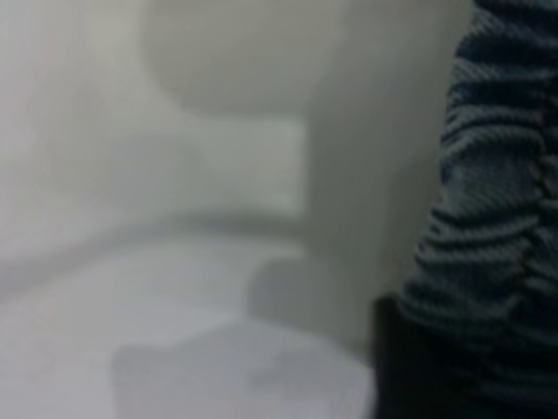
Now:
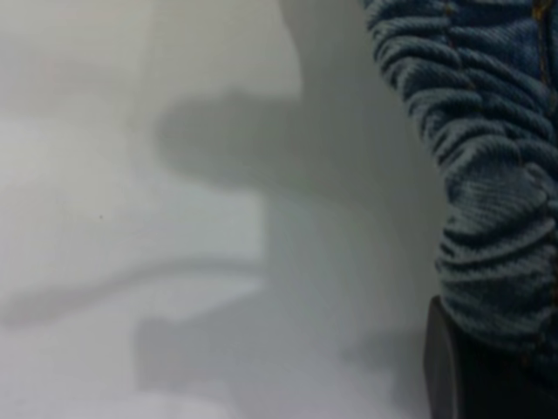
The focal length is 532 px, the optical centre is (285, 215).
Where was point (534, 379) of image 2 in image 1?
on the gripper
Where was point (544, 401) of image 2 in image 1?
on the gripper
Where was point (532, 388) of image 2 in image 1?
on the gripper
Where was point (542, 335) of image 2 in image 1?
on the gripper
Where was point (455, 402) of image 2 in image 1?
on the gripper
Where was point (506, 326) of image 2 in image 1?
on the gripper
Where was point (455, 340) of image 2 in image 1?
on the gripper
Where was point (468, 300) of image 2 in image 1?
on the gripper
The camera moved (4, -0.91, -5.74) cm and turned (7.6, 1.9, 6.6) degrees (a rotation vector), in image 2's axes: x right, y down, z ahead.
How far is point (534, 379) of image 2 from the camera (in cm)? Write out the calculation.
Same point in image 1: it moves with the camera, so can't triangulate
Depth ≈ 9.7 cm
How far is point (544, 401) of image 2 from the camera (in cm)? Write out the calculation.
Same point in image 1: it moves with the camera, so can't triangulate
Depth ≈ 9.2 cm
